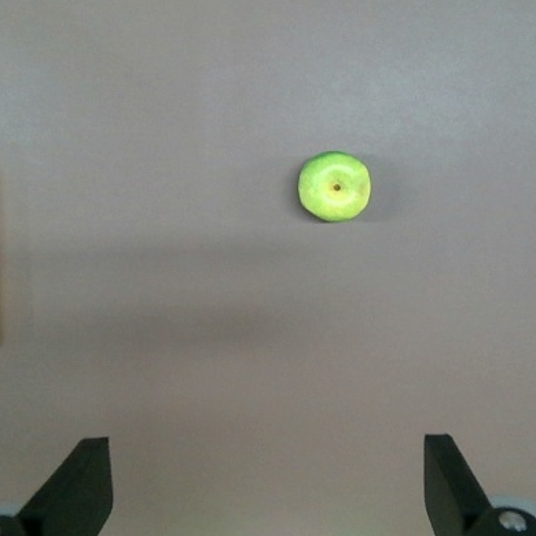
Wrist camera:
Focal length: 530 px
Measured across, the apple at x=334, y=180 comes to 8 centimetres.
